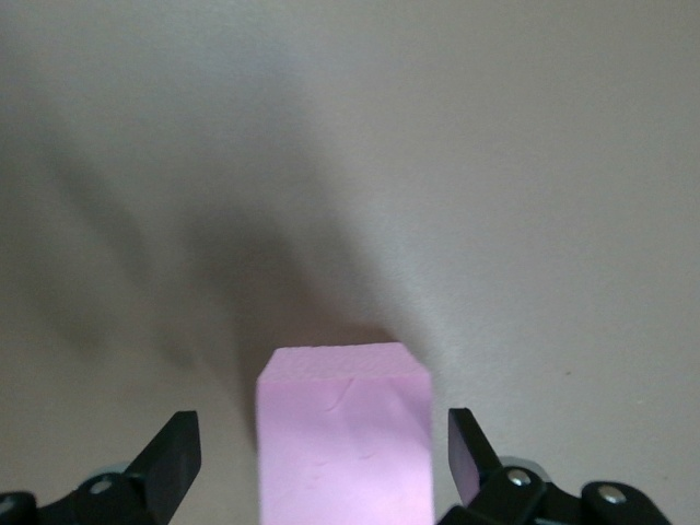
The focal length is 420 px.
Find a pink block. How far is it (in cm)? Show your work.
Location: (343, 410)
Opposite edges: (258, 437), (430, 433)
Apparent span = √((430 - 258)² + (437 - 433)²) = 172 px
True span ≈ 5.7 cm
Distance = focal length × true span / apparent span = 420 × 5.7 / 172 = 13.9 cm
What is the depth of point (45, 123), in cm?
18.9
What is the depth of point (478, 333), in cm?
20.3
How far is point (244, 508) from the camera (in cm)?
19.7
